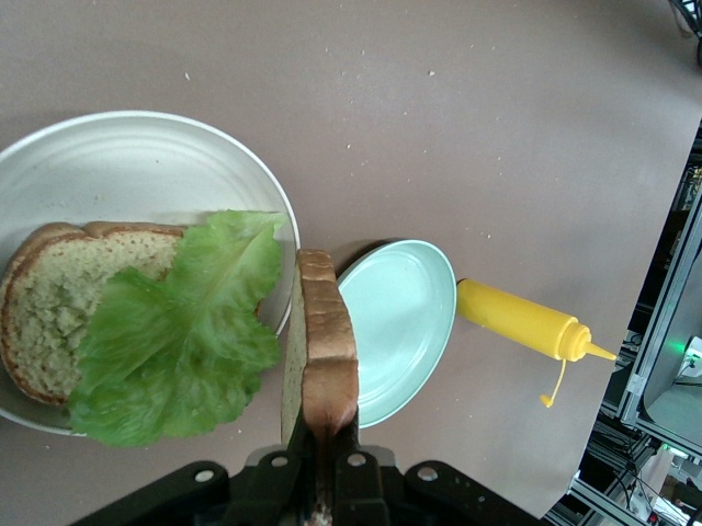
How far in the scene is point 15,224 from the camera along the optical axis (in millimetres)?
215

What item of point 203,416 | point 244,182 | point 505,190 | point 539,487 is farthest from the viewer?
point 539,487

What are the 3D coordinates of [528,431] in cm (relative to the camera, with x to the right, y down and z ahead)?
(35.4, 33.4, 86.3)

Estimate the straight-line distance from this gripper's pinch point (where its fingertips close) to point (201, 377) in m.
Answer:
0.123

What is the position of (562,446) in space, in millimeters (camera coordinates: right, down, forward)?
(532, 460, 1082)

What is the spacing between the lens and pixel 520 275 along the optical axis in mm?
623

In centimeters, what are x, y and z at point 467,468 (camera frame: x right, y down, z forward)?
(19.0, 33.9, 71.3)

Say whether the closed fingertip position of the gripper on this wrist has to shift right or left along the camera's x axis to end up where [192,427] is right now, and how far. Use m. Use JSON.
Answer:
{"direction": "left", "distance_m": 0.084}

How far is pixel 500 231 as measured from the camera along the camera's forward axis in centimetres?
54.7

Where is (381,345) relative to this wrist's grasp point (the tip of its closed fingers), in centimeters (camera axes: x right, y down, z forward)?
(3.8, 2.0, 28.5)

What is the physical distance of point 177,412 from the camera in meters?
0.241

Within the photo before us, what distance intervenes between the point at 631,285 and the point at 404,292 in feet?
2.905

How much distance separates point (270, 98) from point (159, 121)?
88mm

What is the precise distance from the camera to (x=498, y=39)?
16.99 inches

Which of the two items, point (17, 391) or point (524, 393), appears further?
point (524, 393)

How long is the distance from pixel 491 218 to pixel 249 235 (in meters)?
0.340

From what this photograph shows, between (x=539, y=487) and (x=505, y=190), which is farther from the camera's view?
(x=539, y=487)

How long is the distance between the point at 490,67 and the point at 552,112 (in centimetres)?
15.5

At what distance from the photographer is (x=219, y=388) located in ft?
0.862

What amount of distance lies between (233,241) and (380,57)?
0.633ft

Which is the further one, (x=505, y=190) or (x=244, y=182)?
(x=505, y=190)

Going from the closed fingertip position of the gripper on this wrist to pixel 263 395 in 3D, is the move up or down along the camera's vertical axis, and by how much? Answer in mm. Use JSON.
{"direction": "down", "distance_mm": 48}

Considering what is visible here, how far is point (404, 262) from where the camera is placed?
1.387 ft

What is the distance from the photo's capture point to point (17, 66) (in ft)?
0.665

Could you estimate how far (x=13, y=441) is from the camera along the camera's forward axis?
9.84 inches

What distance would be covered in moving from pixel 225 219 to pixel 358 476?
207 mm

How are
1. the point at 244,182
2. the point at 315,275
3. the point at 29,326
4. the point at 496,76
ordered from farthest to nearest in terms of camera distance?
1. the point at 496,76
2. the point at 244,182
3. the point at 29,326
4. the point at 315,275
